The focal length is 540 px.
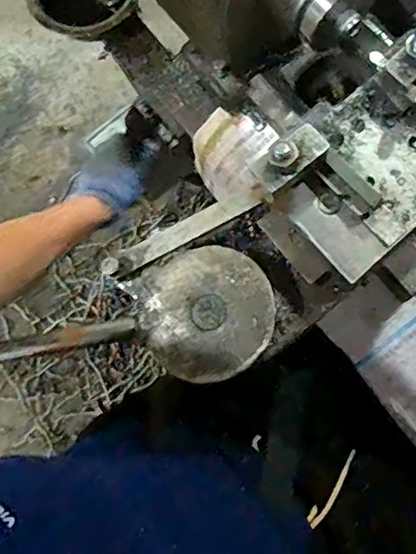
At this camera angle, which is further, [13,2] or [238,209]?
[13,2]

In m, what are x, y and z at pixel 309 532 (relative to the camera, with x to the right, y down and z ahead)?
(0.098, 0.225, 0.533)

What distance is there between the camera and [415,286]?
1.418 feet

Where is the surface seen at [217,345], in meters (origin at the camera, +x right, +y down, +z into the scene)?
(0.010, 0.048, 0.423)

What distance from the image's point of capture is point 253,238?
452 millimetres

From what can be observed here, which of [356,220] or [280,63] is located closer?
[356,220]

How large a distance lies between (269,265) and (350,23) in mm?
206

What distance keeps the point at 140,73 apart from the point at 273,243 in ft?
1.141

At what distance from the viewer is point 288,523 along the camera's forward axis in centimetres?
53.3

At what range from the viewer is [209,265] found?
0.434 m

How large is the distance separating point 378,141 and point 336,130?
3.4 centimetres

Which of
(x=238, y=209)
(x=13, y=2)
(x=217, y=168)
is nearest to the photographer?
(x=238, y=209)

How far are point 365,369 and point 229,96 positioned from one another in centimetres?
30.6

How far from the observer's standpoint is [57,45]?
1.511 m

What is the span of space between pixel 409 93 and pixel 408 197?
3.10 inches

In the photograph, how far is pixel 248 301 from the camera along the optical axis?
42.1 centimetres

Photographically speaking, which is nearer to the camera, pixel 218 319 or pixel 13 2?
pixel 218 319

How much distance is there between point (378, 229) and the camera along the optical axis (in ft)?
1.260

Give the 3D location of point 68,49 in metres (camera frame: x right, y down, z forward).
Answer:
(-0.382, -0.635, 1.508)

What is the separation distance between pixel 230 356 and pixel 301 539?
21.7 centimetres

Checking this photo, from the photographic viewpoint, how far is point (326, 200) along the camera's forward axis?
1.298 feet

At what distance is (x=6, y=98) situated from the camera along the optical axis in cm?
152.8

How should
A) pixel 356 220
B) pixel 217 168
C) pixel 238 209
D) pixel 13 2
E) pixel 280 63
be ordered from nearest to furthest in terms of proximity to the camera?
pixel 356 220, pixel 238 209, pixel 280 63, pixel 217 168, pixel 13 2
